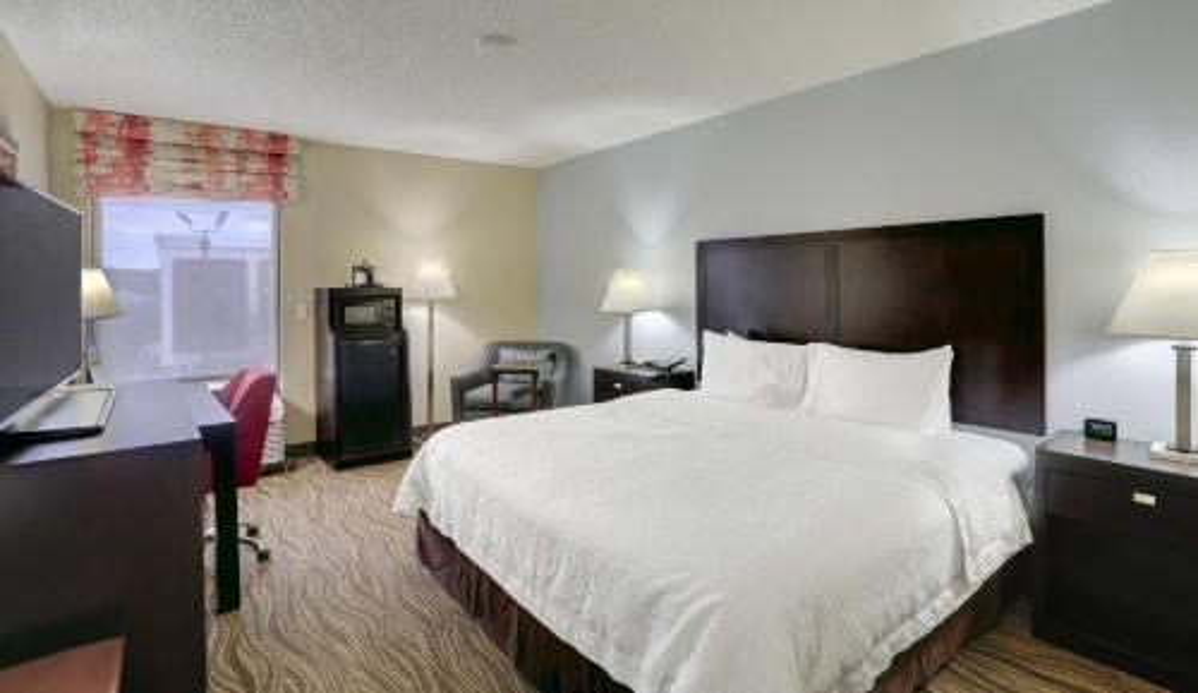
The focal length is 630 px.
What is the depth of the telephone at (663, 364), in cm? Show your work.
Edge pixels: (639, 366), (686, 361)
Physical size across the line of sight: about 33.2 cm
Size in pixels = sqrt((686 - 639)^2 + (366 - 361)^2) = 47 px
Distance from the camera = focal length * physical size / size in pixels = 630 * 33.2 / 47 = 445.0 cm
